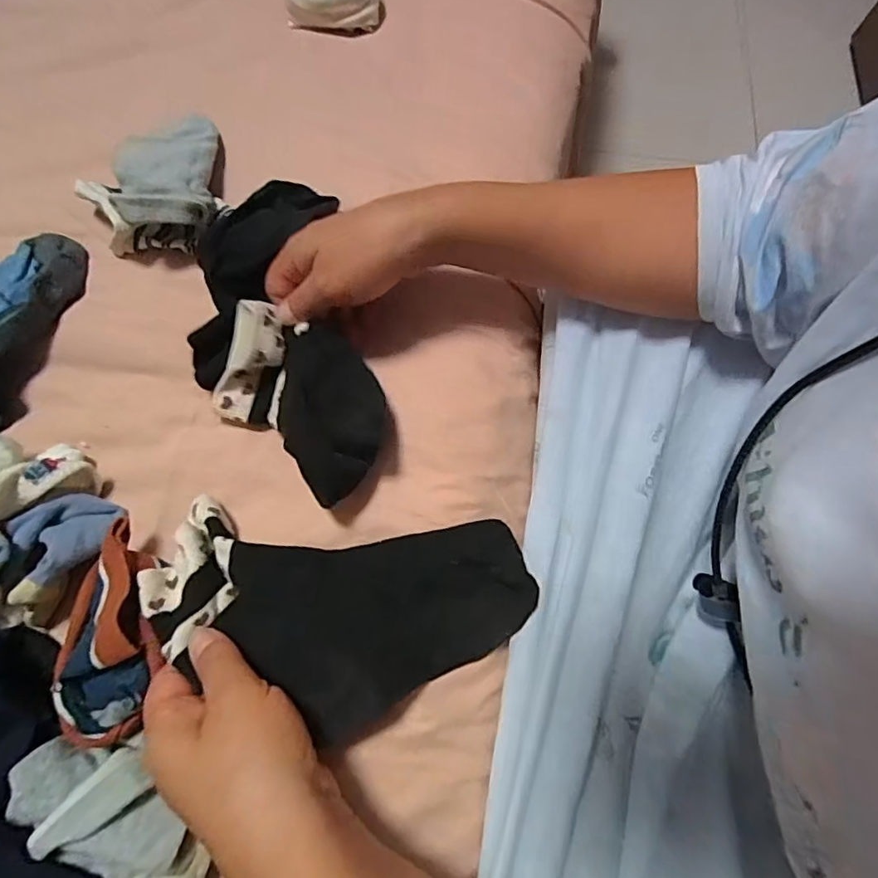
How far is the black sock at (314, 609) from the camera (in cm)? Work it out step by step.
Opposite edges: (139, 574), (537, 604)
Real size: about 22.2 cm
Size in the image = sqrt((537 - 139)^2 + (604 - 574)^2) = 399 px
Focal length: about 540 px
Distance from the camera = focal length * real size / size in the image = 540 * 22.2 / 399 = 30.0 cm
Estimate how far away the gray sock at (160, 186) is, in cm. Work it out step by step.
Opposite edges: (75, 194), (218, 195)
Real size: about 10.3 cm
Size in the image = sqrt((218 - 75)^2 + (195 - 194)^2) = 143 px
Distance from the camera = focal length * real size / size in the image = 540 * 10.3 / 143 = 38.9 cm
